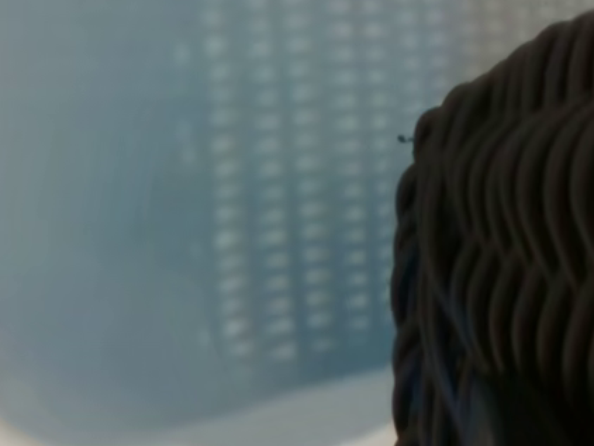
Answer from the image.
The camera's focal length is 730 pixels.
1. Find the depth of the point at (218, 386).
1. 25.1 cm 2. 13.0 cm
1
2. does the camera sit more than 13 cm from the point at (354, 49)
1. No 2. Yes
2
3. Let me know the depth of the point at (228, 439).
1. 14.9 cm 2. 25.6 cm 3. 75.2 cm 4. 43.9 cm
2
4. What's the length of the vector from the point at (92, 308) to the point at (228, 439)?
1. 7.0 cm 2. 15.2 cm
1
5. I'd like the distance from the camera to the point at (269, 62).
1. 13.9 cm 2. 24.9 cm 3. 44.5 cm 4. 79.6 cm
2
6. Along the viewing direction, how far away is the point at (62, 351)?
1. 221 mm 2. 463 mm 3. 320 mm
1
